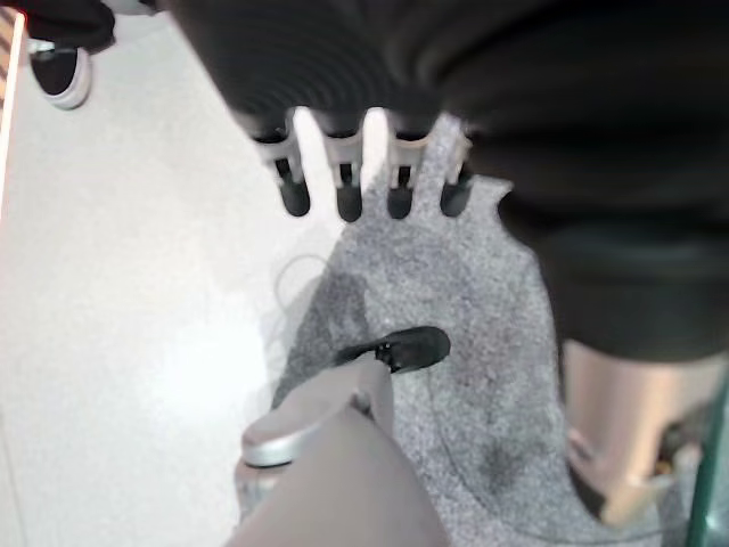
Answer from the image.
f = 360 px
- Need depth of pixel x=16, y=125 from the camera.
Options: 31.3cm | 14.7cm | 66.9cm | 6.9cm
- 66.9cm
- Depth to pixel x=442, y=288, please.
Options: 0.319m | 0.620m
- 0.620m
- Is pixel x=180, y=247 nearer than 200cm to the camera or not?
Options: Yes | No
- Yes
